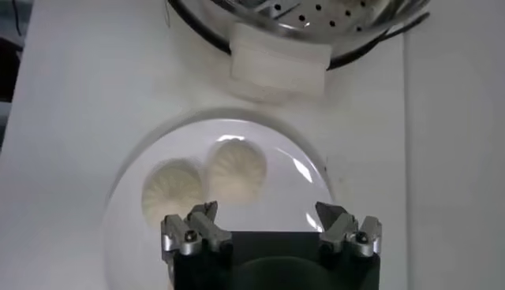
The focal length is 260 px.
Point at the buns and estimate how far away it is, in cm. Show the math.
Location: (237, 169)
Edge pixels: (232, 204), (239, 138)
Size in pixels = √((239 - 232)² + (204 - 138)²) = 66 px
Actual size ≈ 9.5 cm
Depth = focal length · actual size / size in pixels = 260 · 9.5 / 66 = 37.4 cm
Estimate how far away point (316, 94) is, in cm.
22.0
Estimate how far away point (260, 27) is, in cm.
20.3
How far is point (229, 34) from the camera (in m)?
0.215
